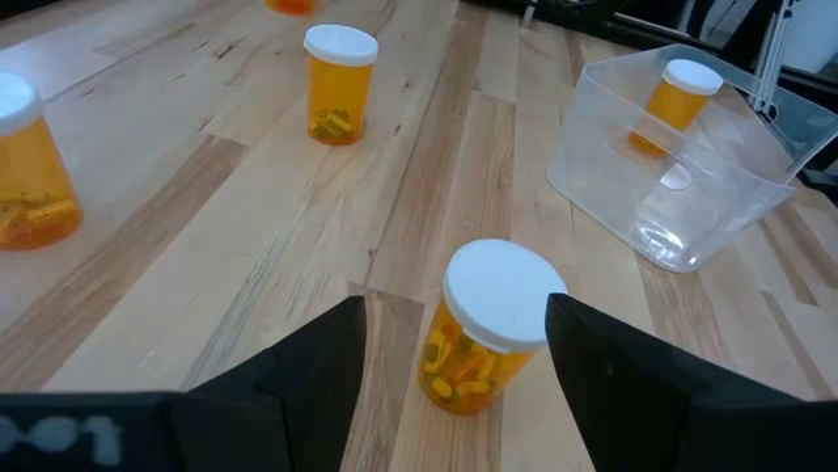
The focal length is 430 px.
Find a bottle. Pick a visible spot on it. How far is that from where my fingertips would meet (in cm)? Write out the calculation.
Where the fingertips would meet: at (461, 314), depth ≈ 11.0 cm
Bottle: at (483, 325), depth ≈ 14.1 cm
Forward = object depth − fingertip depth = 14.1 − 11.0 = 3.1 cm
Right of the fingertips ≈ 1.0 cm
Down from the fingertips ≈ 0.9 cm
Distance = √(forward² + right² + down²) = √(3.1² + 1.0² + 0.9²) = 3.4 cm
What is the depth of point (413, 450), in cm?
17.4
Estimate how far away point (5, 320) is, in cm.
17.3
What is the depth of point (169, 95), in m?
0.303
